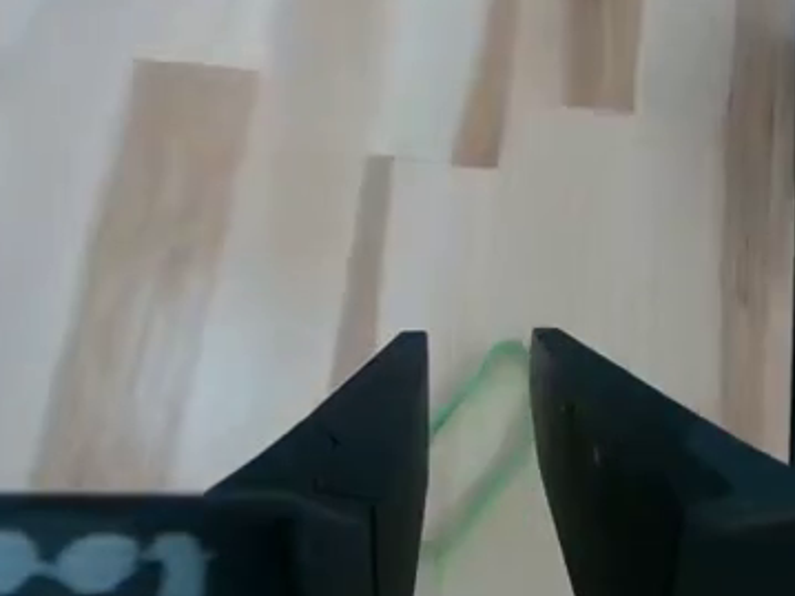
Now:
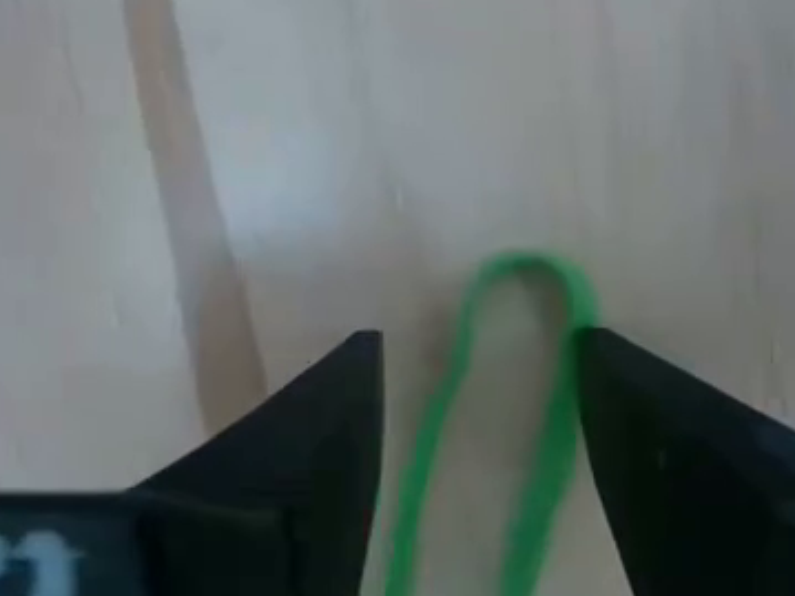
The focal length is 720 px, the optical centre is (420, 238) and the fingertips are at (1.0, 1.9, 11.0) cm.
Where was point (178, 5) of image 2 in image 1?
[393, 179]
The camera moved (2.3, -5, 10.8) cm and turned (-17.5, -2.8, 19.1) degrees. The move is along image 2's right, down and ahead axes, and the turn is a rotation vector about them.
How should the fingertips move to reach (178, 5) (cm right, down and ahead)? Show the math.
Match in image 1: (393, 179)
Lens distortion: small
Without the rotation = (393, 179) rotated by (17.5, 2.8, -19.1) degrees = (370, -44)
Shift in x = 370 - 178 = 192 px
Pixels from centre = 370 - 420 = -50 px
Depth = (focal length * move right - pixels from centre * move ahead) / shift = (720 * 2.3 - (-50) * 10.8) / 192 = (1656 - (-540)) / 192 = 2196 / 192 = 11.4 cm
Right of the camera = (x - centre x) * depth / focal length = (178 - 420) * 11.4 / 720 = -3.8 cm
Down from the camera = (y - centre y) * depth / focal length = (5 - 238) * 11.4 / 720 = -3.7 cm
Offset = (right, down, depth) - fingertips = (-3.8, -3.7, 11.4) - (1.0, 1.9, 11.0) = (-4.8, -5.6, 0.4) cm
If I closed now, would that point be between the fingertips? no
